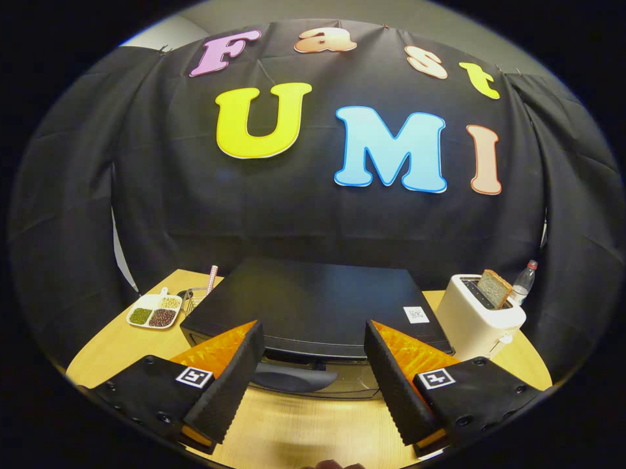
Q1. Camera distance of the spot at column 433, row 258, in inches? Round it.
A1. 24 inches or so.

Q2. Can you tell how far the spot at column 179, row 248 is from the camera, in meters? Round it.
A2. The camera is 0.68 meters from the spot at column 179, row 248.

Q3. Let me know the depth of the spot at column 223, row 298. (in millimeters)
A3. 263 millimeters or so.

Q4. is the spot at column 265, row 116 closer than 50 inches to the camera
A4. Yes.

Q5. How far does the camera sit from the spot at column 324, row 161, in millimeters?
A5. Depth: 571 millimeters.

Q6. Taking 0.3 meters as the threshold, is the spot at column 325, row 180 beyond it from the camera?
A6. Yes.

